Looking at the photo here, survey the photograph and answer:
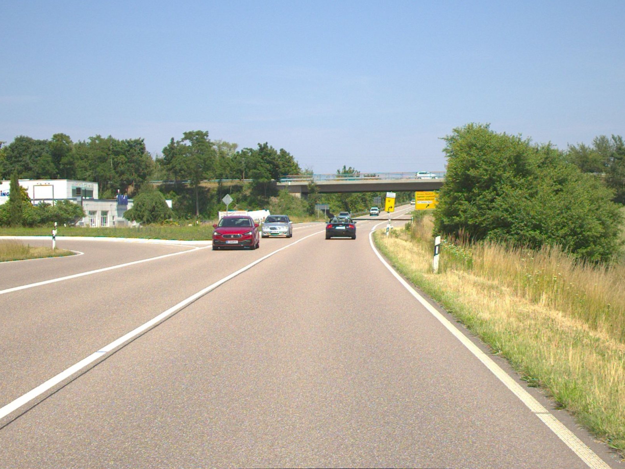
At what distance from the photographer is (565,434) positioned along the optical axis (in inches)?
364

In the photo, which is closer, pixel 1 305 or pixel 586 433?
pixel 586 433

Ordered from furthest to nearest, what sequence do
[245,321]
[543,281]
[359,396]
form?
[543,281], [245,321], [359,396]

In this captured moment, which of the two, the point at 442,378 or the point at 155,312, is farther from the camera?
the point at 155,312

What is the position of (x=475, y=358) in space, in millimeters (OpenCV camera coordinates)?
(1702, 1286, 13910)

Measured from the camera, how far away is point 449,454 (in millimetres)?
8462

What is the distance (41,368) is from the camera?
12912 millimetres

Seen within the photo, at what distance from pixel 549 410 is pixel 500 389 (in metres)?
1.23

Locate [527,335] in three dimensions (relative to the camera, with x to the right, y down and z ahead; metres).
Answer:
(2.54, 1.18, 15.76)

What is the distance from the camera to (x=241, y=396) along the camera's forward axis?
11098 mm

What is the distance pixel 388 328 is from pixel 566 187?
3789cm

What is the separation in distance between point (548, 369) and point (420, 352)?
244 centimetres

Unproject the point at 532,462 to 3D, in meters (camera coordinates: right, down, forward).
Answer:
(1.34, 1.39, 8.17)

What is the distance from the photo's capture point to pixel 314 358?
13.9 metres

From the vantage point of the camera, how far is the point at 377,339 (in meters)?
16.0

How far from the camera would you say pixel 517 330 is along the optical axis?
1638cm

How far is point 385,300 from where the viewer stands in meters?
22.9

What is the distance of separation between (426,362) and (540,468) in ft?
17.9

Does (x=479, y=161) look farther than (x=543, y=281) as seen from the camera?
Yes

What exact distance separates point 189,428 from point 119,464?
56.0 inches

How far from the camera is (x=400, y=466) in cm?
810

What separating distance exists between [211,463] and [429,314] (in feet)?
39.0

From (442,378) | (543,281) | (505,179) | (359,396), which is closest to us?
(359,396)
